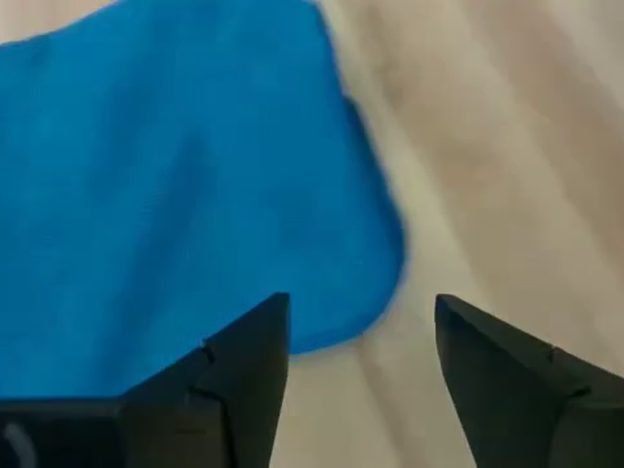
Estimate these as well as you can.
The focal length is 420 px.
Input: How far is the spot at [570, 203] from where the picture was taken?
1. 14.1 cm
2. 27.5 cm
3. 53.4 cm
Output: 1. 14.1 cm
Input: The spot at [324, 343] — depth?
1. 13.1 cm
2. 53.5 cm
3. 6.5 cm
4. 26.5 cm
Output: 1. 13.1 cm
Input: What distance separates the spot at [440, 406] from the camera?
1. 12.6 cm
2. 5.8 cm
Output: 1. 12.6 cm
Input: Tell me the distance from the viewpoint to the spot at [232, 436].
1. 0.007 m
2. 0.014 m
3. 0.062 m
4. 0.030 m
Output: 3. 0.062 m
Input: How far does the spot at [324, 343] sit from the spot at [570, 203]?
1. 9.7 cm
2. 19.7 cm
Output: 1. 9.7 cm
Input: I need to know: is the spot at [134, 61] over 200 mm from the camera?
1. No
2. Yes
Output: 1. No
